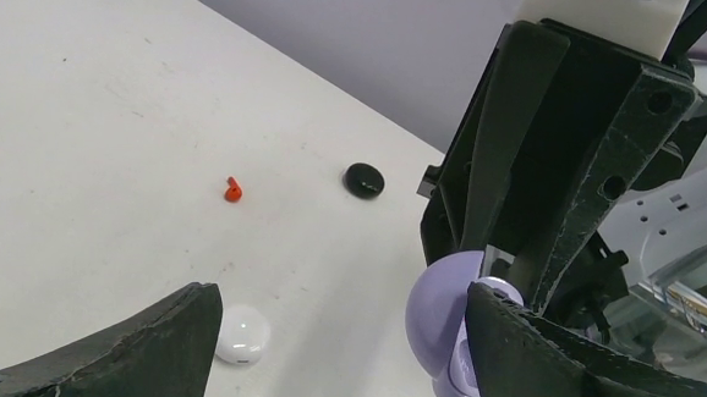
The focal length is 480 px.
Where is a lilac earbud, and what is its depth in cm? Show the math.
Position in the image: (438, 297)
Edges: (433, 385), (483, 253)
Apparent size = √((483 - 433)² + (385 - 253)²) = 141 px
True size ≈ 4.7 cm
Distance = focal length × true size / apparent size = 480 × 4.7 / 141 = 16.0 cm
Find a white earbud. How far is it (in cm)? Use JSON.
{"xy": [245, 332], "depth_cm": 37.2}
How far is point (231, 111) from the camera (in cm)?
57.6
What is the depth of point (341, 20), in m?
0.712
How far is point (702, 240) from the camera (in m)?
0.398
